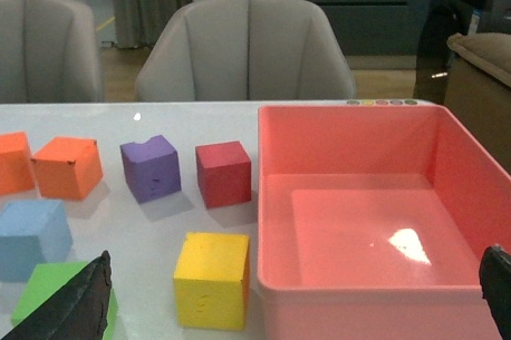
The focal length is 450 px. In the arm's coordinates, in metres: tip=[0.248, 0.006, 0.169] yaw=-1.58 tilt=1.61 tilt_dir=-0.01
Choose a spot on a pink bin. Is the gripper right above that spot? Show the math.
Pink bin: at (374, 337)
Going straight down, the gripper lands: below the picture
Offset right in the picture ≈ 0.086 m
Offset up in the picture ≈ 0.156 m
Picture right, in the arm's axes = (cos(yaw), sin(yaw)) = (cos(-1.58), sin(-1.58)) = (-0.009, -1.000)
Picture up, in the arm's axes = (-sin(yaw), cos(yaw)) = (1.000, -0.009)
Move = offset right * picture right + offset up * picture up = 0.086 * (-0.009, -1.000) + 0.156 * (1.000, -0.009) = (0.155, -0.087) m
New position = tip + move = (0.248, 0.006) + (0.155, -0.087) = (0.403, -0.081) m
Distance to move = sqrt(0.155^2 + (-0.087)^2) = 0.178 m
Lined up (within 0.02 m)? 0.178 >= 0.02, so no
